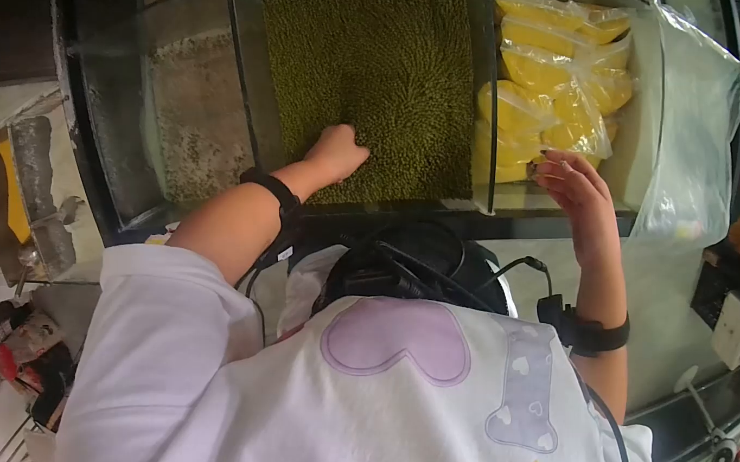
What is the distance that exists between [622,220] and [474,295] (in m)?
0.32

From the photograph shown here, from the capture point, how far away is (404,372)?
0.15 meters

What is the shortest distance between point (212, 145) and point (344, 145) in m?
0.30

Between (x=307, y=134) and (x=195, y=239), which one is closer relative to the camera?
(x=195, y=239)

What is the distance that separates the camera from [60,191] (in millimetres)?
509

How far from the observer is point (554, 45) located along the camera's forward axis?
36.3 centimetres

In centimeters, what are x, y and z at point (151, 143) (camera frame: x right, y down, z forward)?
(-41.6, -18.0, 53.2)

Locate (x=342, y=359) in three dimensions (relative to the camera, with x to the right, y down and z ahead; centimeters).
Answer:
(-1.3, 6.2, 15.3)

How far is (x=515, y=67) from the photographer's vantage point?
1.221 ft

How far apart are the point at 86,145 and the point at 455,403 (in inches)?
22.10

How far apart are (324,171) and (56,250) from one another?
68.6 centimetres

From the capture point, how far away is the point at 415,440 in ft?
0.42

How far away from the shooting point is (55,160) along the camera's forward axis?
1.636 feet

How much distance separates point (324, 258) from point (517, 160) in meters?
0.33

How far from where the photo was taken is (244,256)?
29.1 centimetres

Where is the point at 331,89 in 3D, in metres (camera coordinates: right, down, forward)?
(-0.050, -0.201, 0.441)

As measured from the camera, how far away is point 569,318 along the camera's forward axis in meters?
0.29

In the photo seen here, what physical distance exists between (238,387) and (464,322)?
0.13 metres

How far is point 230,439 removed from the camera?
11.7cm
